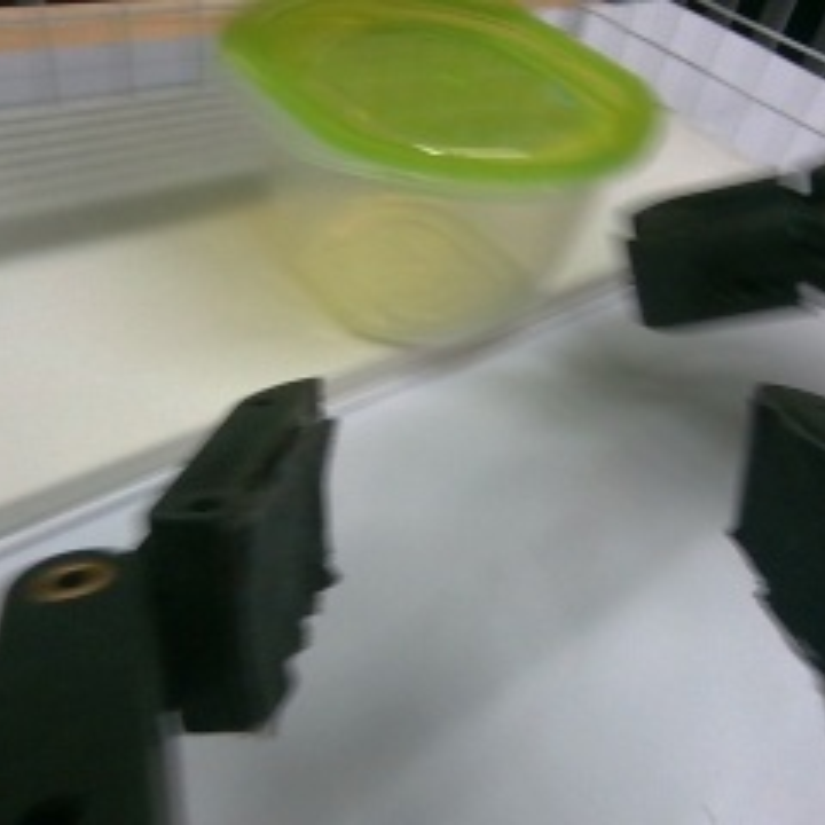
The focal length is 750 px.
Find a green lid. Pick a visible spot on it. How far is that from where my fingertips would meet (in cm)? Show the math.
Where the fingertips would meet: pixel (531, 462), depth ≈ 11.4 cm
Green lid: pixel (445, 91), depth ≈ 20.9 cm
Ahead = object depth − fingertip depth = 20.9 − 11.4 = 9.5 cm
Right of the fingertips ≈ -1.6 cm
Down from the fingertips ≈ -9.8 cm
Distance = √(ahead² + right² + down²) = √(9.5² + (-1.6)² + (-9.8)²) = 13.7 cm
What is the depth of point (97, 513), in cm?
16.6
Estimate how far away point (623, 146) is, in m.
0.179
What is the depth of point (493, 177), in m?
0.162
